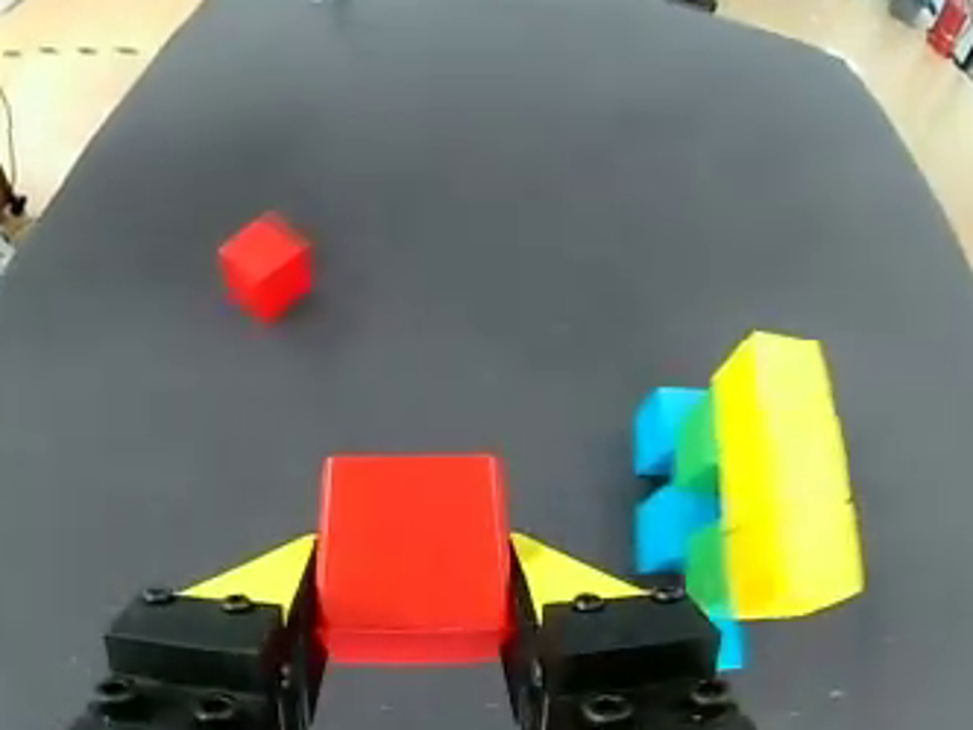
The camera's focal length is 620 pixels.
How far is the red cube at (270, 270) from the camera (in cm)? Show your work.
Real size ≈ 4.2 cm
Endpoints: (234, 234), (298, 298)
Size in the image = √((298 − 234)² + (298 − 234)²) = 91 px
Depth = focal length × real size ÷ size in the image = 620 × 4.2 ÷ 91 = 28.6 cm
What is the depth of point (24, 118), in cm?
150.0
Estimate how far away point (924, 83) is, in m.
2.291
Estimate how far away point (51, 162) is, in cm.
138.3
